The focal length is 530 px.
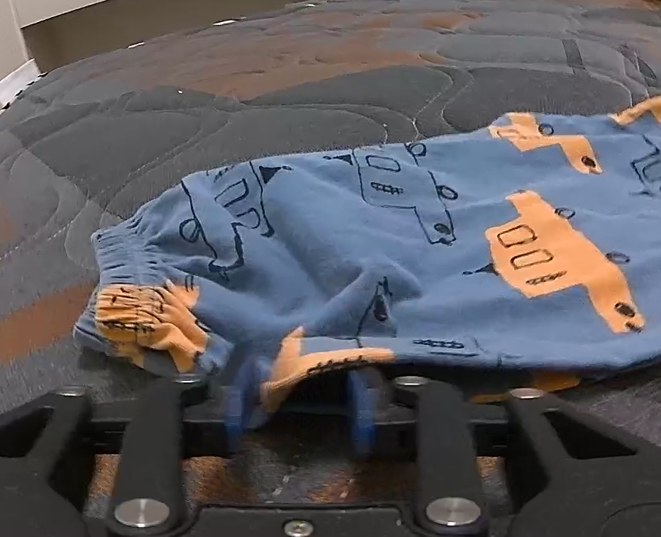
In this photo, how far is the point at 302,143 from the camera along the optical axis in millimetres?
388

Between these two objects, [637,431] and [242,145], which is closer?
[637,431]

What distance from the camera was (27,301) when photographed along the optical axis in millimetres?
237

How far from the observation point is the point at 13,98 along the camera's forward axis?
0.979 meters

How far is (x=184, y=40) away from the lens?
1.087 metres

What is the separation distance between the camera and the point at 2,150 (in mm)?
537

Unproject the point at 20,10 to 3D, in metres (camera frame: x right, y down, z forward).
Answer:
(-1.062, -0.872, 1.423)

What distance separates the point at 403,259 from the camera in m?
0.205

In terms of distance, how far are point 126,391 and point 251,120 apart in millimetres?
331

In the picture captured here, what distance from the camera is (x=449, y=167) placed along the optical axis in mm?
265

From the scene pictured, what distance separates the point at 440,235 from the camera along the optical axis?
226mm

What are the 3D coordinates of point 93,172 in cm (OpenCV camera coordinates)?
(-19.9, -7.9, 40.9)

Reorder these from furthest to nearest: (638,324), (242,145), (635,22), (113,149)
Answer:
(635,22)
(113,149)
(242,145)
(638,324)

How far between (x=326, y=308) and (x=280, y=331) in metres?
0.017

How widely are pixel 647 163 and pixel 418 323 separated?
176 millimetres

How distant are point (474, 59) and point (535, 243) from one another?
0.416 metres

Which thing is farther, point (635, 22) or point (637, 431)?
point (635, 22)

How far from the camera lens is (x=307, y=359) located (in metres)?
0.144

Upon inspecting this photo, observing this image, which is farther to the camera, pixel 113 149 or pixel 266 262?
pixel 113 149

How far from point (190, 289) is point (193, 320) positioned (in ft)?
0.053

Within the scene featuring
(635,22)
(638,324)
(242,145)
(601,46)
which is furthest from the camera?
(635,22)

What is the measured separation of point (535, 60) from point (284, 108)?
0.951 ft

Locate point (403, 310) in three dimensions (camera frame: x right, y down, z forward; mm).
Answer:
(25, 15, 182)
